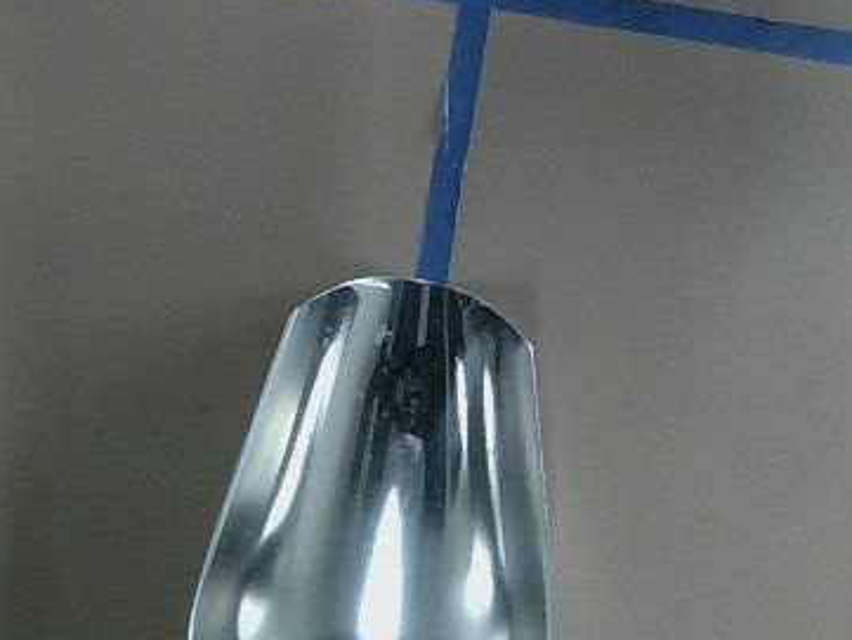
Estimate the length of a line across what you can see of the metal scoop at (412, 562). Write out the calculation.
True size ≈ 9.5 cm
Edges: (206, 562), (546, 562)
Apparent size = 546 - 206 = 340 px
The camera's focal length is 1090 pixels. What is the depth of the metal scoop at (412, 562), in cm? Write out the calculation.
Depth = focal length × true size / apparent size = 1090 × 9.5 / 340 = 30.5 cm
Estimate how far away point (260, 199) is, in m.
0.328
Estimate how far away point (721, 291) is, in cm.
33.0
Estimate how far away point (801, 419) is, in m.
0.332
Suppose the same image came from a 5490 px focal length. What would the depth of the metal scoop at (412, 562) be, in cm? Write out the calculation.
Depth = focal length × true size / apparent size = 5490 × 9.5 / 340 = 153.4 cm
